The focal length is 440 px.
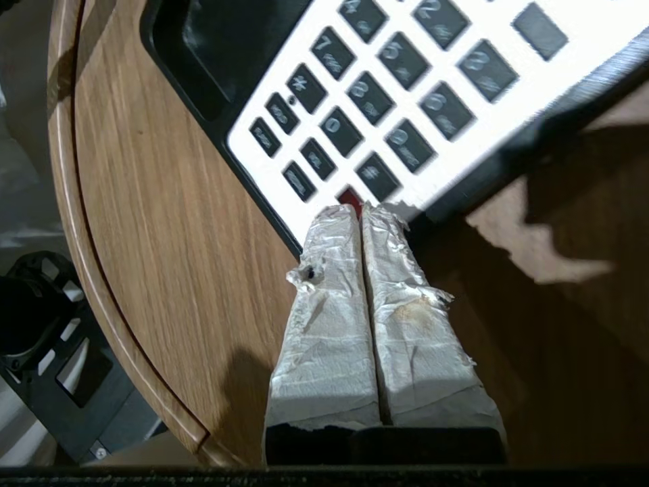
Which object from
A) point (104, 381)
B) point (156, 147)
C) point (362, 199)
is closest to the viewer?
point (362, 199)

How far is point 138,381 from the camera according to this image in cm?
27.6

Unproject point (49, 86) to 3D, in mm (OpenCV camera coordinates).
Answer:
(-179, -102, 278)

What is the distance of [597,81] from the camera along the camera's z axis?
0.344 ft

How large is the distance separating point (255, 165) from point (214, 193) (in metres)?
0.064

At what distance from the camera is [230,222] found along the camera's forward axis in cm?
22.8

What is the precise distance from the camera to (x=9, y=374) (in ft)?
1.656

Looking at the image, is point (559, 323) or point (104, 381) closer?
point (559, 323)

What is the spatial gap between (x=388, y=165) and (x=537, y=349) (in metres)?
0.093

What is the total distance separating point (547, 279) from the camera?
0.160m

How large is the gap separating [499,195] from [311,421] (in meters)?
0.126

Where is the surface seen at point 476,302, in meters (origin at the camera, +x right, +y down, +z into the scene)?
(0.061, 0.024, 0.174)

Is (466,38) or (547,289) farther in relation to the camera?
(547,289)

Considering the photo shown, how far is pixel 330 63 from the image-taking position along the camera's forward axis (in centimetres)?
14.2

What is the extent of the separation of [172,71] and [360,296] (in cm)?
15.3

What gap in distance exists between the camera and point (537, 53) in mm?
109

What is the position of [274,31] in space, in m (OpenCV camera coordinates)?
(-0.019, -0.078, 0.159)

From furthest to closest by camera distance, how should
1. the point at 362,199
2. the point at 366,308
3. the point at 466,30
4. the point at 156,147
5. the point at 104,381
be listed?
the point at 104,381
the point at 156,147
the point at 362,199
the point at 466,30
the point at 366,308

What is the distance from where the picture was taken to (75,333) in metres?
0.509

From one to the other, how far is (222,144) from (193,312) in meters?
0.115

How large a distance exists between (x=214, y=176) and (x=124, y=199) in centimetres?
7.8

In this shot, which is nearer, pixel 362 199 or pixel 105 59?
pixel 362 199

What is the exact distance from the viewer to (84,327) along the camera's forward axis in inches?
20.04
